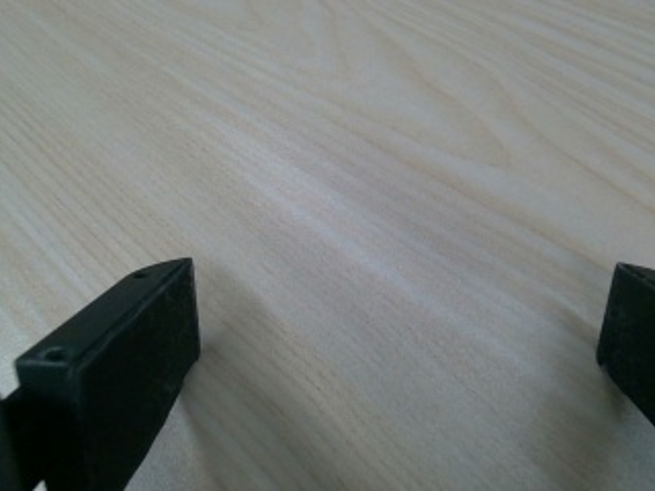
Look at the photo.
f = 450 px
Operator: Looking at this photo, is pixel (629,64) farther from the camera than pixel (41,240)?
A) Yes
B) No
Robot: A)
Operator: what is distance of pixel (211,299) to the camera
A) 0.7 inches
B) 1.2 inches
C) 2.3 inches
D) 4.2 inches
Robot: D)
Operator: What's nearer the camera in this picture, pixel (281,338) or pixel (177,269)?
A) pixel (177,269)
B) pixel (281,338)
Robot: A)
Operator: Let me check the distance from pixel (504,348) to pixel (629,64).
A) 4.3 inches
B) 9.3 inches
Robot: A)
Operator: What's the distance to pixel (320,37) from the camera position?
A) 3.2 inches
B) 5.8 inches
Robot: B)
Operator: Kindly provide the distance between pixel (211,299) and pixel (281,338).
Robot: 0.8 inches
